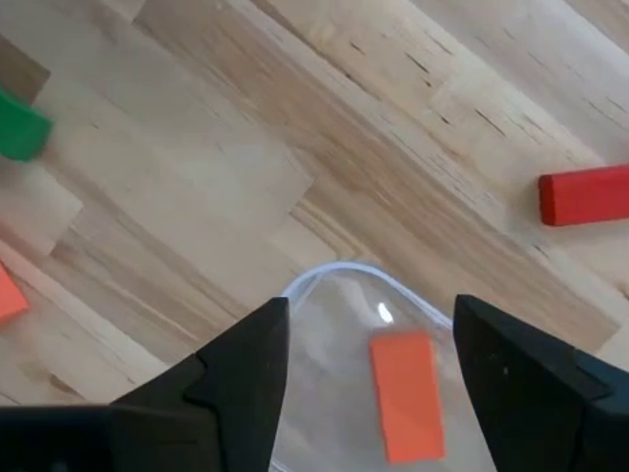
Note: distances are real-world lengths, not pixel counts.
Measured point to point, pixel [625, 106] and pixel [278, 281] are 195mm apart.
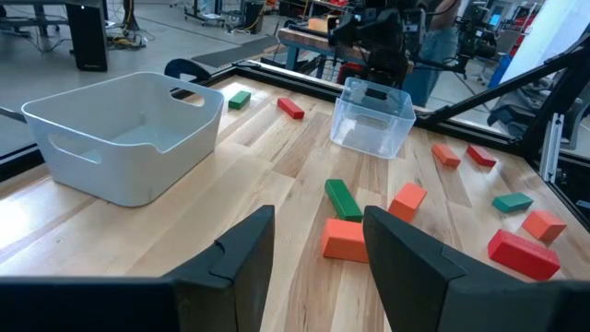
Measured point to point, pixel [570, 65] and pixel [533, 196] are 293mm apart.
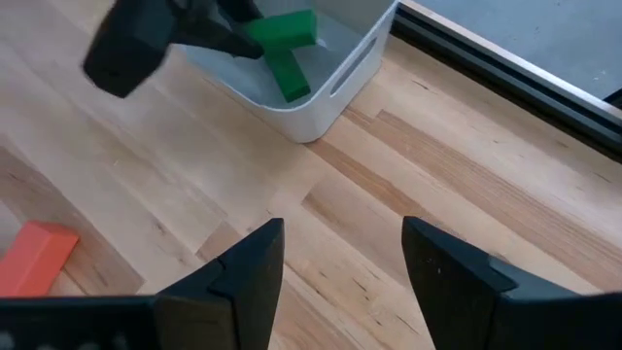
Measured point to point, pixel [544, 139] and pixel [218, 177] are 290mm apart.
